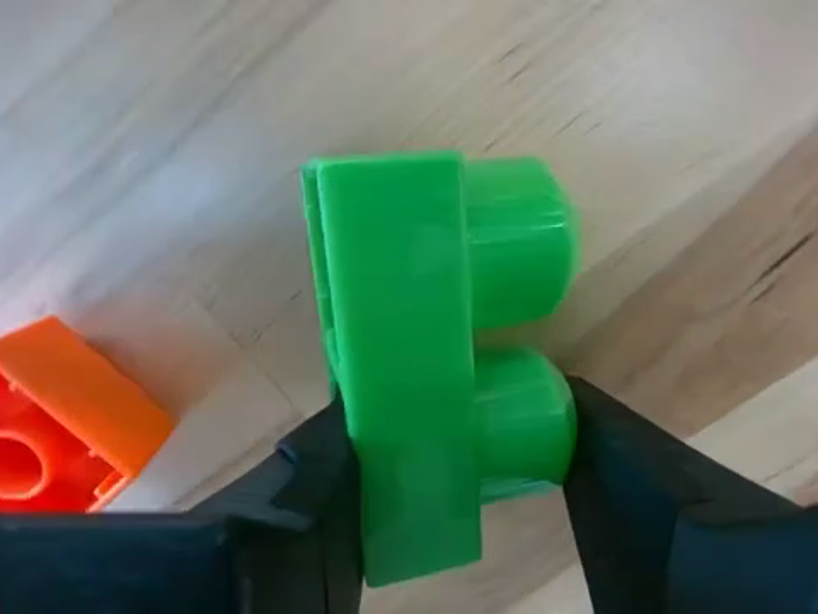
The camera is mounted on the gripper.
Does dragging the red block at (12, 428) leftward take it away from the middle of the image?

yes

Which direction should a lid resting on the green block at (421, 360) be shifted in the image to cover the red block at (12, 428) instead, left or right?

left

